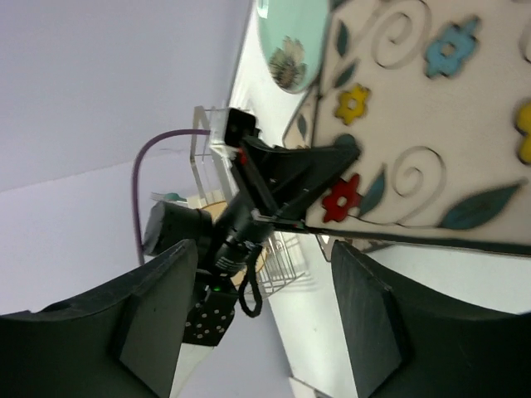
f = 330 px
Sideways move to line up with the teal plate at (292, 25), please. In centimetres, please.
3.7 centimetres to the right
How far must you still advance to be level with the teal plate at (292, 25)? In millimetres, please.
378 millimetres
